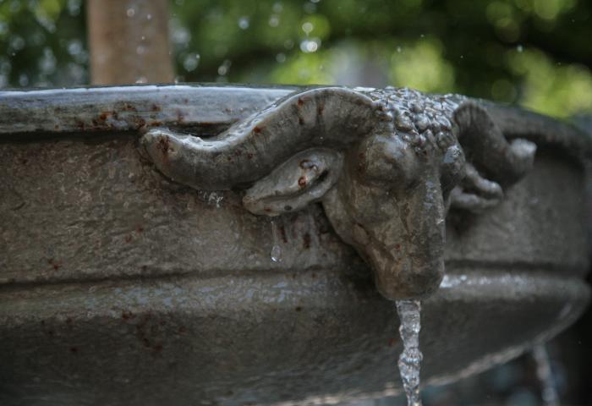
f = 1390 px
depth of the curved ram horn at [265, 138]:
109.3 cm
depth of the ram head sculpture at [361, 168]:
111.8 cm
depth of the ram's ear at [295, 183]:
111.2 cm
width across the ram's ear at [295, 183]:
3.8 cm
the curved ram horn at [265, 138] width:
4.4 cm
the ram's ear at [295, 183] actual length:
8.8 cm
